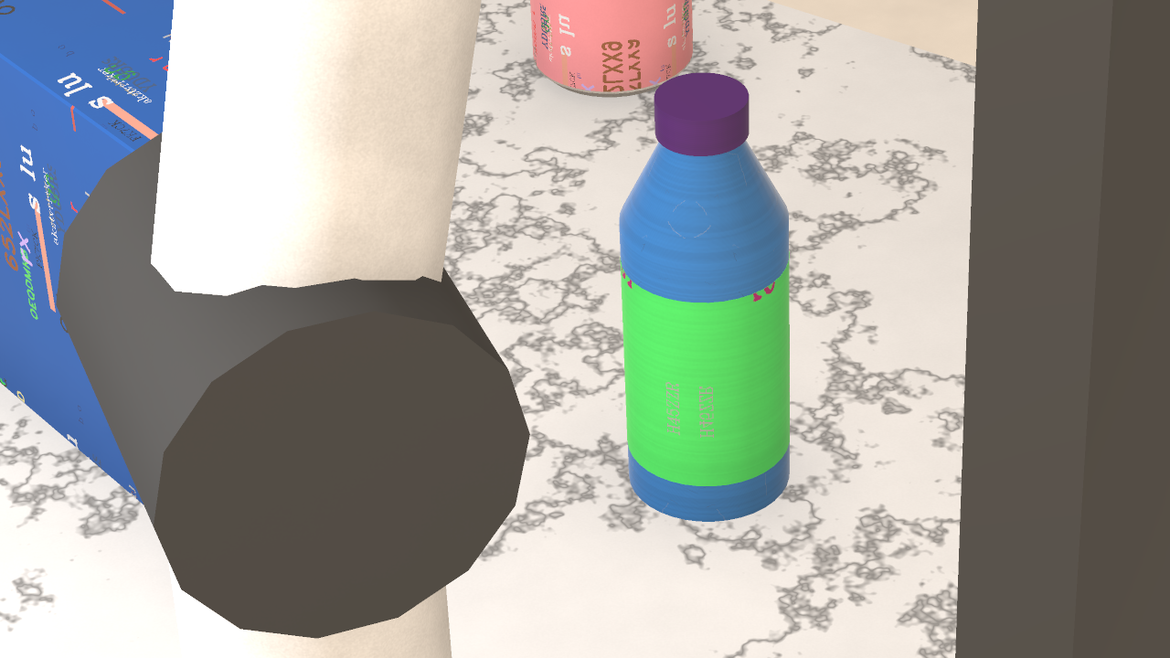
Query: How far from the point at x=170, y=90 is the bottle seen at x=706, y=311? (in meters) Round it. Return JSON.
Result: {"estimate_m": 0.28}
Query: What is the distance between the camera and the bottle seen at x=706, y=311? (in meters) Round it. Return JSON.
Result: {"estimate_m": 1.03}
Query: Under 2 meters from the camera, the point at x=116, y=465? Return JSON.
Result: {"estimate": true}
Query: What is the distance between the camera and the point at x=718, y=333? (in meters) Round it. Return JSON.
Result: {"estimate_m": 1.04}
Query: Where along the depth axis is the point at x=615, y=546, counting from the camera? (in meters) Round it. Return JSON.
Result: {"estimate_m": 1.07}
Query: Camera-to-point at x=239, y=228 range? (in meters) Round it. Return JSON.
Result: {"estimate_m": 0.79}
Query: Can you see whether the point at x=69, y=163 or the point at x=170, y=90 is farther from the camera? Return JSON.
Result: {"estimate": "point at x=69, y=163"}
